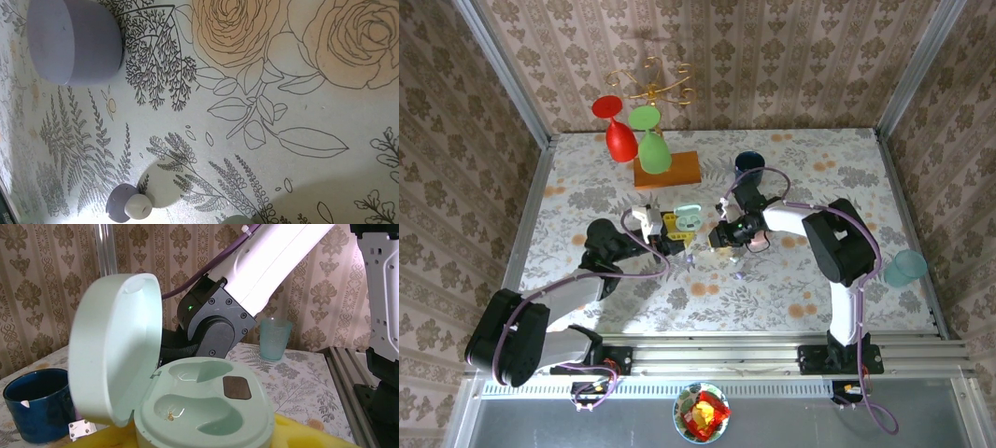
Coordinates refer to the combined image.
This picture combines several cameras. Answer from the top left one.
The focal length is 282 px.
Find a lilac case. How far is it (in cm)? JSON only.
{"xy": [73, 37], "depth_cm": 11.2}
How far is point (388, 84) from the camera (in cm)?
6.4
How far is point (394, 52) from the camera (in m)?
0.063
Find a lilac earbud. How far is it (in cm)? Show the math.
Location: (130, 204)
Edges: (112, 191), (140, 219)
Span in the image = √((140 − 112)² + (219 − 191)²) = 40 px
True span ≈ 2.0 cm
Distance from the camera = focal length × true span ÷ span in the image = 282 × 2.0 ÷ 40 = 14.1 cm
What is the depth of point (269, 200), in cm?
9.2
